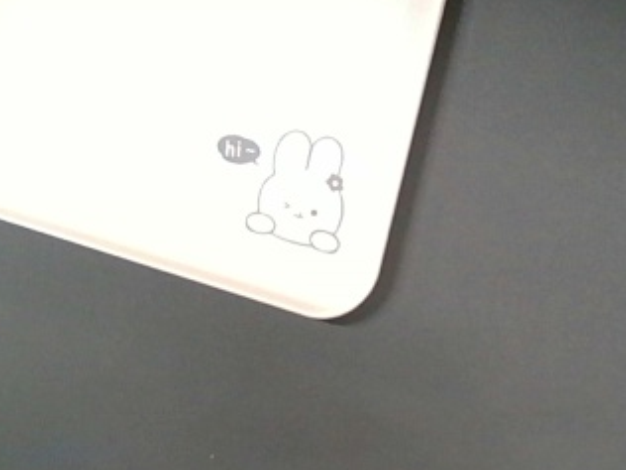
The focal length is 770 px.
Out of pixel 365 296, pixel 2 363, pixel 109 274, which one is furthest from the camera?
pixel 2 363

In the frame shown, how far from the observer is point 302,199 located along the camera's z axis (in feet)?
1.456

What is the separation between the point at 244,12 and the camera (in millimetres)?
457

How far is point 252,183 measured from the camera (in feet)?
1.494

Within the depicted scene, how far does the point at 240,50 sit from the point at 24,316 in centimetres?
22.7

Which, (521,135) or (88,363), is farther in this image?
(88,363)

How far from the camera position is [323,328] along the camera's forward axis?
1.445 ft

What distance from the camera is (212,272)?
46.5 centimetres

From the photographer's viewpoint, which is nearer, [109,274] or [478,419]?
[478,419]

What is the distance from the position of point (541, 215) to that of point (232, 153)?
18.2 cm

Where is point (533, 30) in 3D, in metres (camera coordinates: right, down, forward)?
(0.114, -0.105, 0.397)

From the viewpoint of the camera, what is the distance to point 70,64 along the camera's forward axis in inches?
19.80

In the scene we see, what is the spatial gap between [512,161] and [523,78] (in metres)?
0.043

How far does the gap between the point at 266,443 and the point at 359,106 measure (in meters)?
0.204

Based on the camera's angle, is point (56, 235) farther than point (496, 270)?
Yes

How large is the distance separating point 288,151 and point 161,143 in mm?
84

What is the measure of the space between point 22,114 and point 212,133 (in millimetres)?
138

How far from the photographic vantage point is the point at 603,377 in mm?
381

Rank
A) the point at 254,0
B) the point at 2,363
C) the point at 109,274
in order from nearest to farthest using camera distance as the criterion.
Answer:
the point at 254,0 < the point at 109,274 < the point at 2,363

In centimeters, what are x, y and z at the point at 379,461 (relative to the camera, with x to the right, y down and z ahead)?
(3.8, 12.9, 42.8)

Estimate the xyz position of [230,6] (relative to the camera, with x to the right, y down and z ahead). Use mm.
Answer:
(-46, -130, 460)

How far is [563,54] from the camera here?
391 mm

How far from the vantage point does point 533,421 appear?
394 millimetres
